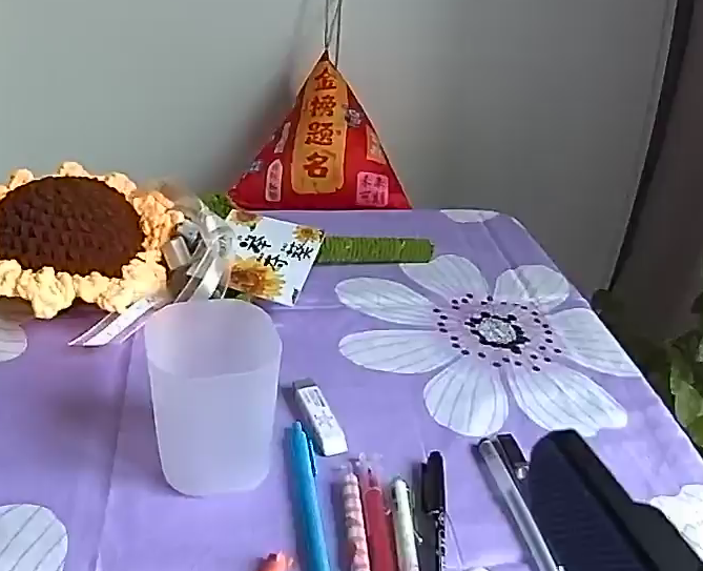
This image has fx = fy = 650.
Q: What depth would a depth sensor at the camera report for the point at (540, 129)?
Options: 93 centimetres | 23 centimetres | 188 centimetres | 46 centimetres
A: 93 centimetres
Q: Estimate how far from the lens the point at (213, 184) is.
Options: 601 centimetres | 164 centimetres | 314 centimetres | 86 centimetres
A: 86 centimetres
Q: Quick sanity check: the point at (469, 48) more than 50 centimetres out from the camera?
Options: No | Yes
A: Yes
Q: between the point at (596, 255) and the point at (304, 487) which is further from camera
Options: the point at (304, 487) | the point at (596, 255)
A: the point at (596, 255)
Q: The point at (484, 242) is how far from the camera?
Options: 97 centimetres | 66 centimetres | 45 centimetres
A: 66 centimetres
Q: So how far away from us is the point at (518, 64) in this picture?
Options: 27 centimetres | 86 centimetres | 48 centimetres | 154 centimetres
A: 86 centimetres
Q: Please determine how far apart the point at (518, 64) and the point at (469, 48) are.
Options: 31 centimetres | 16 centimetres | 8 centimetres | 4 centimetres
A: 8 centimetres
